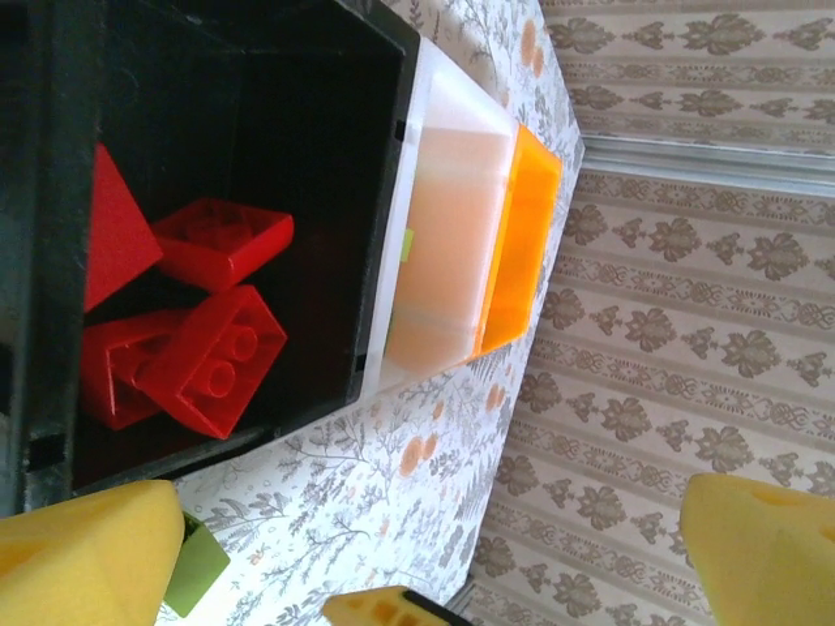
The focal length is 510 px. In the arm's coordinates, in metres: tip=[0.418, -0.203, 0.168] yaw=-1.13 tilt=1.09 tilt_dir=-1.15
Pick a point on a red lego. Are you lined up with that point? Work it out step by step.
Red lego: at (215, 241)
Where the gripper would land if lowered vertically: (5, 329)
Gap right in the image ~ 0.055 m
Gap up in the image ~ 0.017 m
Image right, in the arm's axes = (cos(yaw), sin(yaw)) = (cos(-1.13), sin(-1.13)) = (0.427, -0.904)
Image up, in the arm's axes = (-sin(yaw), cos(yaw)) = (0.904, 0.427)
Move = gap right * image right + gap up * image up = 0.055 * (0.427, -0.904) + 0.017 * (0.904, 0.427) = (0.039, -0.042) m
Goal = tip + move = (0.418, -0.203) + (0.039, -0.042) = (0.457, -0.245) m
Length of the move = sqrt(0.039**2 + (-0.042)**2) = 0.057 m
Lined up (within 0.02 m)? 0.057 >= 0.02, so no
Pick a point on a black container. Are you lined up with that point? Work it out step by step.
Black container: at (256, 103)
Where the gripper would land if lowered vertically: (5, 329)
Gap right in the image ~ 0.106 m
Gap up in the image ~ 0.057 m
Image right, in the arm's axes = (cos(yaw), sin(yaw)) = (cos(-1.13), sin(-1.13)) = (0.427, -0.904)
Image up, in the arm's axes = (-sin(yaw), cos(yaw)) = (0.904, 0.427)
Move = gap right * image right + gap up * image up = 0.106 * (0.427, -0.904) + 0.057 * (0.904, 0.427) = (0.097, -0.071) m
Goal = tip + move = (0.418, -0.203) + (0.097, -0.071) = (0.515, -0.274) m
Length of the move = sqrt(0.097**2 + (-0.071)**2) = 0.120 m
Lined up (within 0.02 m)? 0.120 >= 0.02, so no
